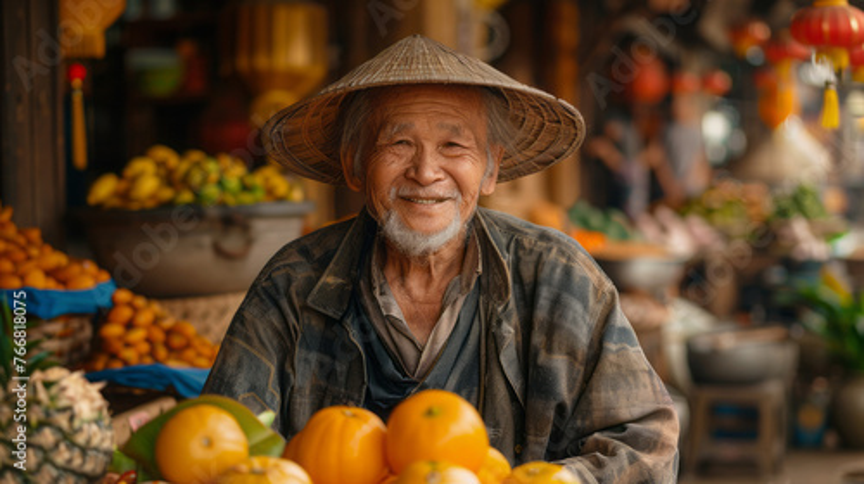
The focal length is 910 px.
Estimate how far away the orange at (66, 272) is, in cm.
270.2
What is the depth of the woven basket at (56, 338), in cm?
264.3
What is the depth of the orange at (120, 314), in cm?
278.9
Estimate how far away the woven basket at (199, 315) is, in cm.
323.4
